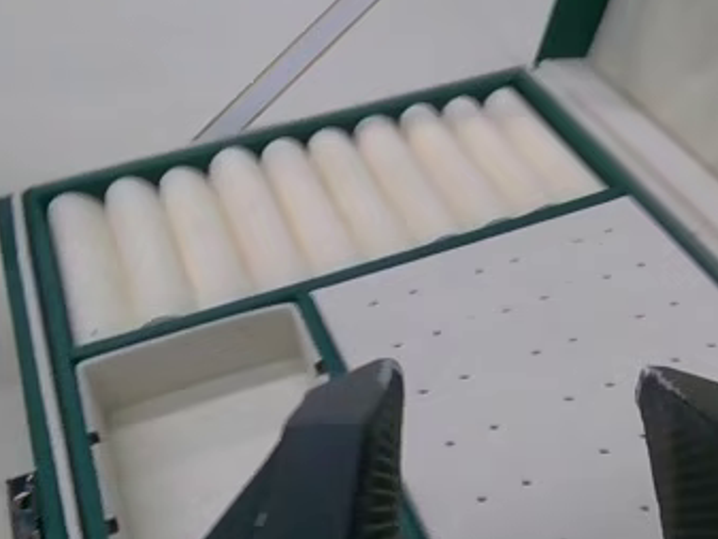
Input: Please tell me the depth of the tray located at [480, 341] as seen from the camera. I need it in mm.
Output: 187 millimetres
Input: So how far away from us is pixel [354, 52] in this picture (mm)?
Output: 398 millimetres
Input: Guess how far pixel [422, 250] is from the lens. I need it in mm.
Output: 209 millimetres
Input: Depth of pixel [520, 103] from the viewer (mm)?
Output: 256 millimetres
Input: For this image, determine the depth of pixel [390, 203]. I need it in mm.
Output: 230 millimetres
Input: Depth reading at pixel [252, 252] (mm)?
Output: 216 millimetres
